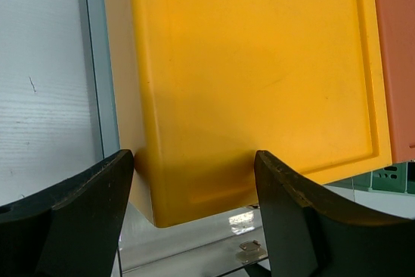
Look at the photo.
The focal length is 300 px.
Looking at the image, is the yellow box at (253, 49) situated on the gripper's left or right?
right
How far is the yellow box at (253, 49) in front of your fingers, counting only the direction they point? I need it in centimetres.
about 3.8 centimetres
